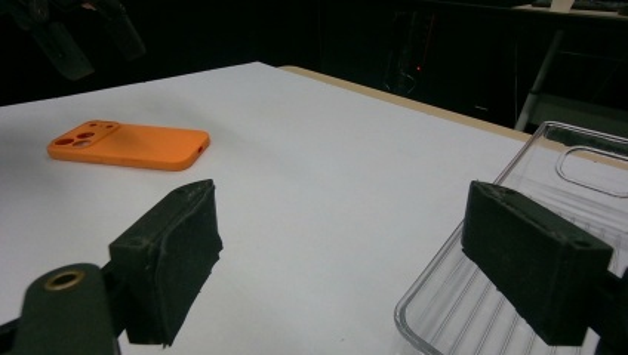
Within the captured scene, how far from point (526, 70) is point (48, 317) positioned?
197.1 centimetres

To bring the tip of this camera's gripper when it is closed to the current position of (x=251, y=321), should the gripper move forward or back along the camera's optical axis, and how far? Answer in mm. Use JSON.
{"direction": "forward", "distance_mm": 75}

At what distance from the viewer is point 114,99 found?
46.6 cm

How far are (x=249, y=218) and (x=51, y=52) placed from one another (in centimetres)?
20.0

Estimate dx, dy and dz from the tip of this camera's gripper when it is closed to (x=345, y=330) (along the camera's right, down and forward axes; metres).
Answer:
(0.010, 0.080, 0.072)

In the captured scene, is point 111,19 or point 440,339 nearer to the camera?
point 440,339

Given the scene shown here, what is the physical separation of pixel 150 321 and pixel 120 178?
282 millimetres

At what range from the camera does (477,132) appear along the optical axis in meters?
0.425

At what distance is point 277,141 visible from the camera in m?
0.381

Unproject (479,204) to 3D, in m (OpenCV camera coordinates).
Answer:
(0.047, 0.008, 0.090)

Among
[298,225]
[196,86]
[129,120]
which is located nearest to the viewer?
[298,225]

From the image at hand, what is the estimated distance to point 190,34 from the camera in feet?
3.245

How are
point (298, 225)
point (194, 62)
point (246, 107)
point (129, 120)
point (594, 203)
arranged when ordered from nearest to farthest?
point (298, 225) → point (594, 203) → point (129, 120) → point (246, 107) → point (194, 62)

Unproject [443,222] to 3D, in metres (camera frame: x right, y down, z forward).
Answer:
(0.109, 0.037, 0.268)

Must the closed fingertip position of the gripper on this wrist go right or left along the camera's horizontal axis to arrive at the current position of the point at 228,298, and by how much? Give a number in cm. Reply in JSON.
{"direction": "left", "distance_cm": 6.1}

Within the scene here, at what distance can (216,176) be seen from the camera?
12.34 inches

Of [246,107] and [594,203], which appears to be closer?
[594,203]

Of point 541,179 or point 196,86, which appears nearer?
point 541,179

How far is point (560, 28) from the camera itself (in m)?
0.919

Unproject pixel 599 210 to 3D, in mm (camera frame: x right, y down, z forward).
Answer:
(255, 29, 284)

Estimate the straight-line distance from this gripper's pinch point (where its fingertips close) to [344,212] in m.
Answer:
0.165

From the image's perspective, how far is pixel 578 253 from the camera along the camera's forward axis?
0.062m

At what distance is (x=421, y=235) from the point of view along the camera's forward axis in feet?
0.831

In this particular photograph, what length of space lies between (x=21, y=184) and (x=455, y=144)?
45.4cm

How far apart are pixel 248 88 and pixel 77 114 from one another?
242mm

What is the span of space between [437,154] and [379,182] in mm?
99

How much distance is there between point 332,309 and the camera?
0.195 meters
